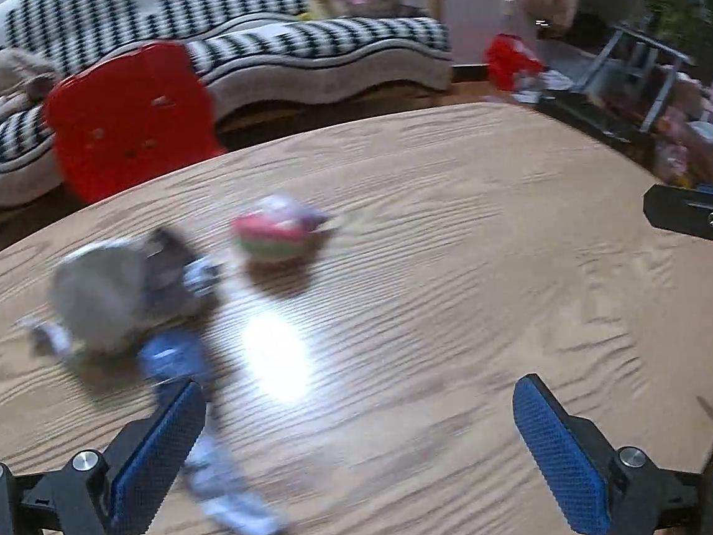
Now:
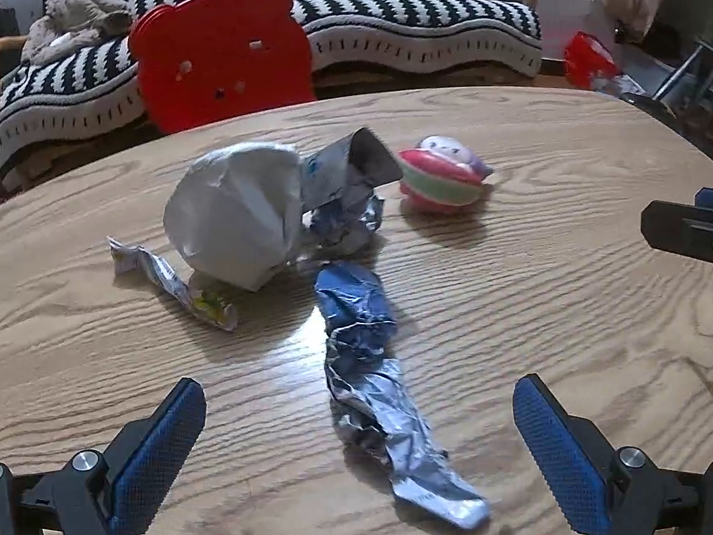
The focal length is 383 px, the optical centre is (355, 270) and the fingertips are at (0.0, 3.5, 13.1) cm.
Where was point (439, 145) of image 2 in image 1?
[268, 204]
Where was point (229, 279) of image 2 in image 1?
[97, 347]
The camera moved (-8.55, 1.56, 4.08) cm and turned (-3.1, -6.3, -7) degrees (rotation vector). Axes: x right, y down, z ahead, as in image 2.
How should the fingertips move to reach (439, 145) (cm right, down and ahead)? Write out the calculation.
Match in image 1: (268, 204)
Lens distortion: small
Without the rotation = (268, 204) rotated by (3.1, 6.3, 7) degrees = (320, 176)
Disparity in x = 320 - 439 = -119 px
Pixels from centre = 320 - 355 = -35 px
Depth = (focal length * move right - pixels from centre * move ahead) / disparity = (383 * (-8.55) - (-35) * 4.08) / (-119) = (-3274.65 - (-142.8)) / (-119) = -3131.85 / (-119) = 26.3 cm
Right of the camera: about 6.1 cm
Down from the camera: about -9.1 cm
From the fingertips = (right, down, depth) - fingertips = (6.1, -9.1, 26.3) - (0.0, 3.5, 13.1) = (6.1, -12.6, 13.2) cm
Would closing now pinch that exact spot? no
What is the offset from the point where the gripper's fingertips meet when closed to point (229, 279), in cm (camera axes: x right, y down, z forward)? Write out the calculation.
Match in image 1: (97, 347)
Lens distortion: too large to triangulate
Estimated depth: about 18.5 cm
Right of the camera: about -6.3 cm
Down from the camera: about 0.4 cm
From the fingertips = (right, down, depth) - fingertips = (-6.3, 0.4, 18.5) - (0.0, 3.5, 13.1) = (-6.3, -3.1, 5.4) cm
Would closing now pinch that exact spot? no
